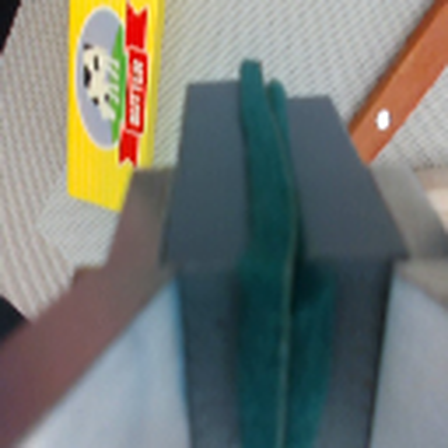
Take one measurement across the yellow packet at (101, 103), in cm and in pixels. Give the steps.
True span ≈ 3.6 cm
Opposite edges: (68, 102), (155, 105)
Span in pixels = √((155 − 68)² + (105 − 102)²) = 87 px
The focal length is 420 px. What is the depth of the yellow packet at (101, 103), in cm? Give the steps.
Depth = focal length × true span ÷ span in pixels = 420 × 3.6 ÷ 87 = 17.4 cm
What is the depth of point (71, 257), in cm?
21.3
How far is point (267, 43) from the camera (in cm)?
17.2
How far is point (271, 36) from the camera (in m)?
0.17
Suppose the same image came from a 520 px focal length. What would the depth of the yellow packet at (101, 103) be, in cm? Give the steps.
Depth = focal length × true span ÷ span in pixels = 520 × 3.6 ÷ 87 = 21.5 cm
